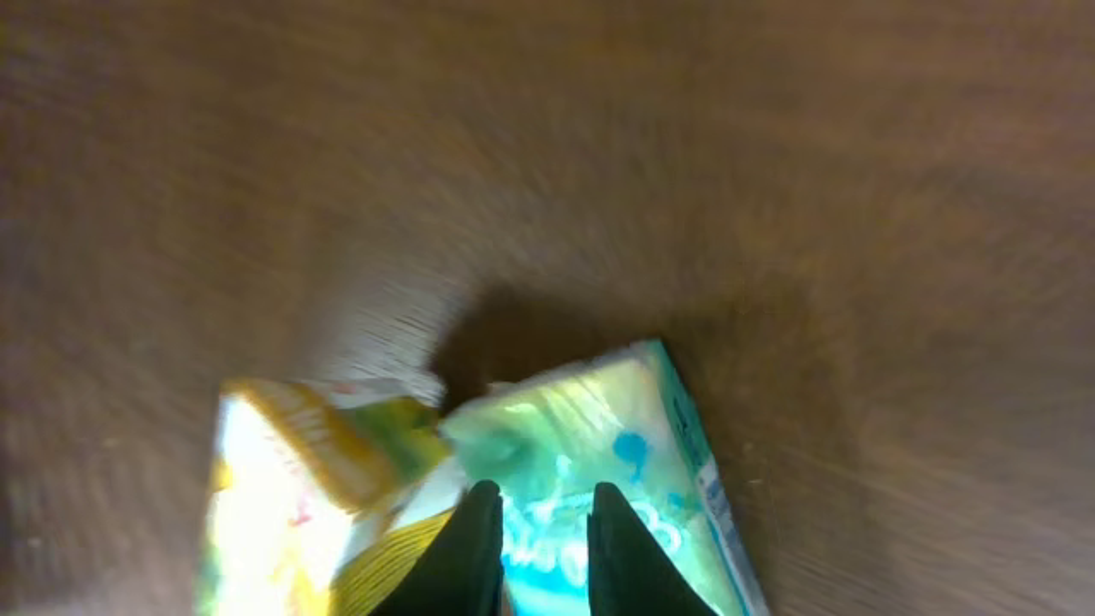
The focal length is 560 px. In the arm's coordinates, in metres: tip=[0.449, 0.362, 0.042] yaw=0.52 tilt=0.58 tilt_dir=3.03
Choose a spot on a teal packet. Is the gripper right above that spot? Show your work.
Teal packet: at (591, 425)
Spot straight below the gripper: (592, 465)
Gap right in the picture ≈ -0.001 m
Gap up in the picture ≈ 0.009 m
Picture right, in the arm's axes = (cos(yaw), sin(yaw)) = (cos(0.52), sin(0.52)) = (0.868, 0.497)
Picture up, in the arm's axes = (-sin(yaw), cos(yaw)) = (-0.497, 0.868)
Move = gap right * picture right + gap up * picture up = -0.001 * (0.868, 0.497) + 0.009 * (-0.497, 0.868) = (-0.005, 0.007) m
Goal = tip + move = (0.449, 0.362) + (-0.005, 0.007) = (0.444, 0.369) m
Distance to move = sqrt((-0.005)^2 + 0.007^2) = 0.009 m
Lined up (within 0.02 m)? 0.009 < 0.02, so yes
